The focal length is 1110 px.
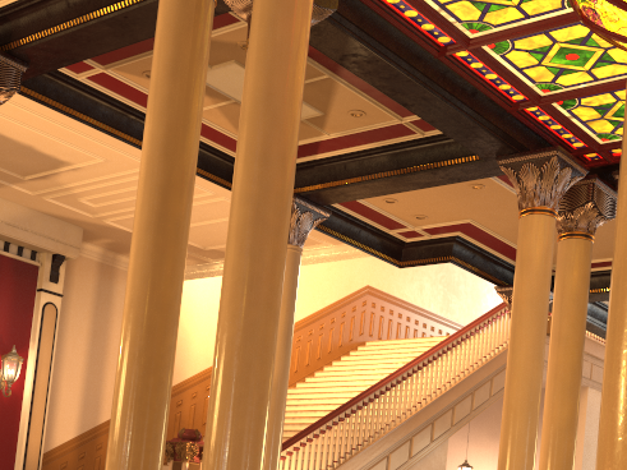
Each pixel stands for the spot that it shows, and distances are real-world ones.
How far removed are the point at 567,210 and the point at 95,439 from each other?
28.1ft

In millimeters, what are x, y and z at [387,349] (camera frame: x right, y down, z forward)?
(1438, 2174, 21389)

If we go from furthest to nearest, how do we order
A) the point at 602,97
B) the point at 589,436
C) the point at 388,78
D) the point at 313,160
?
the point at 589,436 → the point at 313,160 → the point at 602,97 → the point at 388,78

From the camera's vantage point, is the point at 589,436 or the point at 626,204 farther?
the point at 589,436

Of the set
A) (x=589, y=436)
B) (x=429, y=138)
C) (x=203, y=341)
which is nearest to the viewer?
(x=429, y=138)

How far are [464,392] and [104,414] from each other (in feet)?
18.9

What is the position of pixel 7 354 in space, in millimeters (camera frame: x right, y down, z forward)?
(-4190, 1613, 15186)

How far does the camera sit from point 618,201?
1.20 meters

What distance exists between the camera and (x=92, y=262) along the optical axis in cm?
1718

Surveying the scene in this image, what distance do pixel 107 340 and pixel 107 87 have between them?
22.4 feet

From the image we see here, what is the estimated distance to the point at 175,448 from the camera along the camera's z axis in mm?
12906

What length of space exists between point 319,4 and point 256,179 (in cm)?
210

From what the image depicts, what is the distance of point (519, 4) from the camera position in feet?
29.4

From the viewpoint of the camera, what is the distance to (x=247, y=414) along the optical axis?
6.08 meters

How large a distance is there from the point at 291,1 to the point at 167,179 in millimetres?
1249

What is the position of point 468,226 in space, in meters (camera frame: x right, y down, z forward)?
(1.93, -0.09, 14.31)

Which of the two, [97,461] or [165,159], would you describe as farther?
[97,461]

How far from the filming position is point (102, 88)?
11184 mm

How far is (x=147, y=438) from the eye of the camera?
6.56 metres

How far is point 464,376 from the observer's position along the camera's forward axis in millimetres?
18003

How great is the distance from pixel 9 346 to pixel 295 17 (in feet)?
33.0

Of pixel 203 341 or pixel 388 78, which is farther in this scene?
pixel 203 341

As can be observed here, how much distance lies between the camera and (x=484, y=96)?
1043cm
